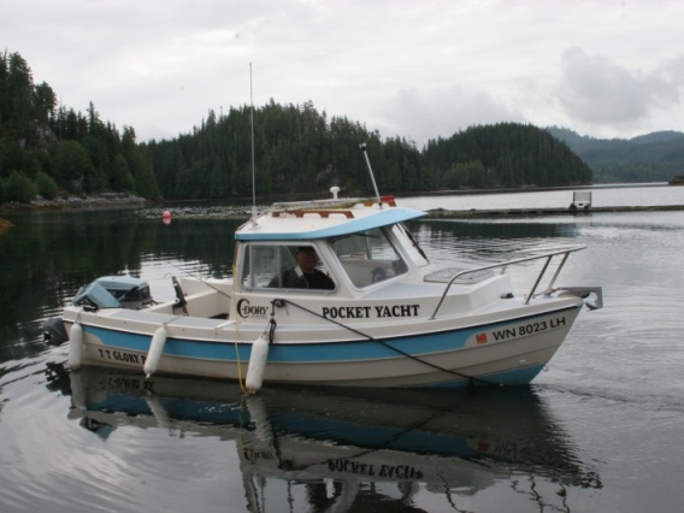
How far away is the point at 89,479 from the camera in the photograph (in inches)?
340

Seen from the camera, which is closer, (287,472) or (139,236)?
(287,472)

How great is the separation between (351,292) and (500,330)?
2396 mm

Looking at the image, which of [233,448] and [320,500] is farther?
[233,448]

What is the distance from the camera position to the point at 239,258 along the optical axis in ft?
38.7

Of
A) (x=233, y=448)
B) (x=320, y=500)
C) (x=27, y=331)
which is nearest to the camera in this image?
(x=320, y=500)

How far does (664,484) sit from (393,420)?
3684mm

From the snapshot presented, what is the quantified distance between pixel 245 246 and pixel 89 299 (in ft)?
12.3

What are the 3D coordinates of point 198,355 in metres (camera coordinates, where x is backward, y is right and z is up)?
(-11.90, -2.47, -1.71)

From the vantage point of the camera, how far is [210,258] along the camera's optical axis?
33519 millimetres

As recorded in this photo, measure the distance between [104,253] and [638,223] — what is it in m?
34.8

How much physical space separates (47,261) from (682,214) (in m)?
46.4

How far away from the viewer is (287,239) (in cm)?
1142

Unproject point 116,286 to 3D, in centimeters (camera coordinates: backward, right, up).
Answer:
(-1455, -475, -62)

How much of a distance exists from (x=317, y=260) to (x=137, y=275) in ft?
58.1

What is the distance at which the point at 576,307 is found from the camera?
392 inches

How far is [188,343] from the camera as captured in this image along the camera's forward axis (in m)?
11.9

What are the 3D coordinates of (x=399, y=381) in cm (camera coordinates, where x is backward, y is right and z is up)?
(-1105, 91, -198)

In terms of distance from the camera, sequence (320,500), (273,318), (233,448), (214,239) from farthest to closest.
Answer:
(214,239), (273,318), (233,448), (320,500)

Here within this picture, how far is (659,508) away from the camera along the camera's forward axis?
726cm

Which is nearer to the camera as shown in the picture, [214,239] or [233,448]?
[233,448]

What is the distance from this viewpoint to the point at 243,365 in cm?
1154

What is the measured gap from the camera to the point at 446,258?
97.2 feet
